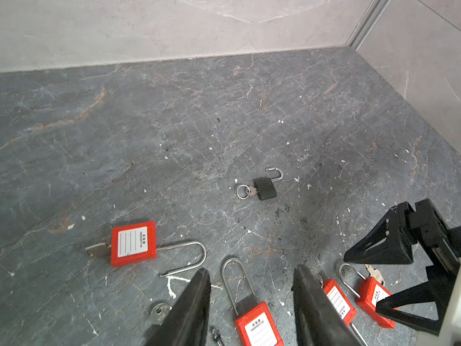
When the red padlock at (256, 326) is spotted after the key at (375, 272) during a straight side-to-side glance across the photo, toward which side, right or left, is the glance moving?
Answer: left
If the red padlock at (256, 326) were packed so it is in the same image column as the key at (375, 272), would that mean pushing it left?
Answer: no
